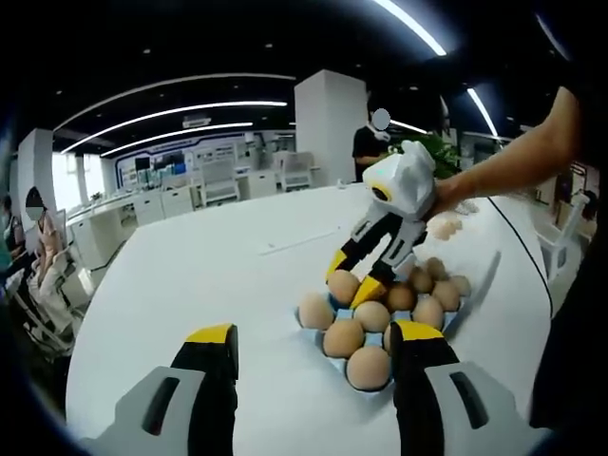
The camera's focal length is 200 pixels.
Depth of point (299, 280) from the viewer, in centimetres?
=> It's 34.8 centimetres away.
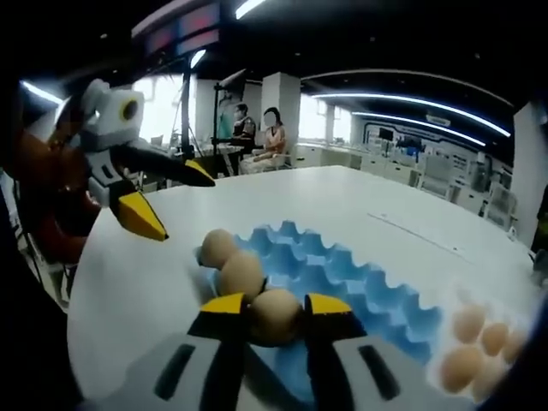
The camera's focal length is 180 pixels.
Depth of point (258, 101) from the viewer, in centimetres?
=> It's 431.5 centimetres away.
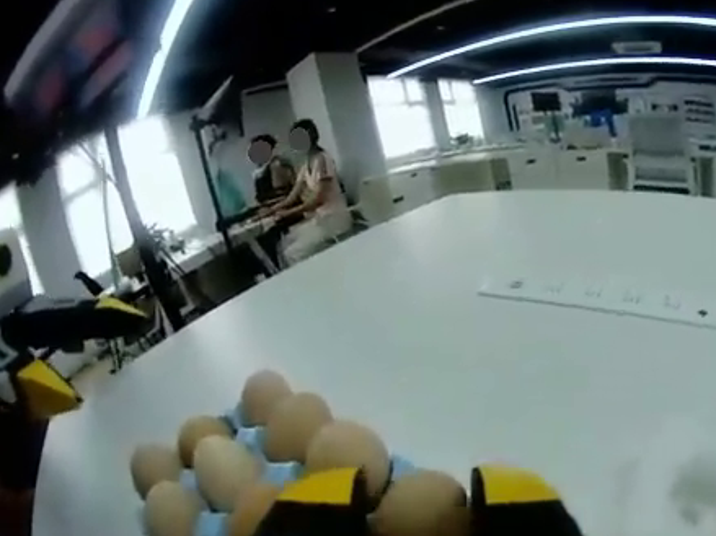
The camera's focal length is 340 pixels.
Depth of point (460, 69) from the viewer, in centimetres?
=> It's 563.3 centimetres away.
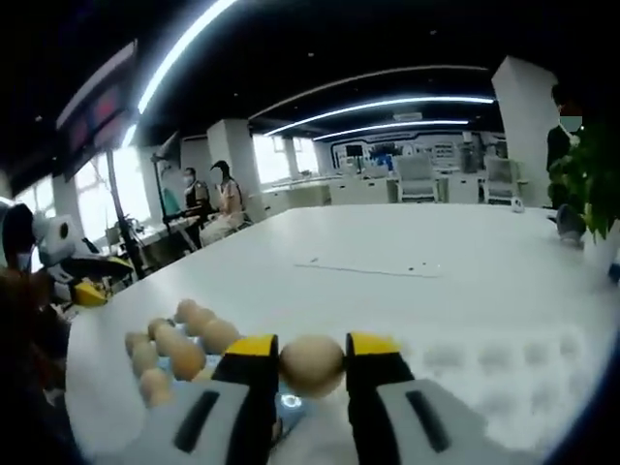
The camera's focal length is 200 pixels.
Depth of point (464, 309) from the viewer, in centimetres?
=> It's 20.0 centimetres away.
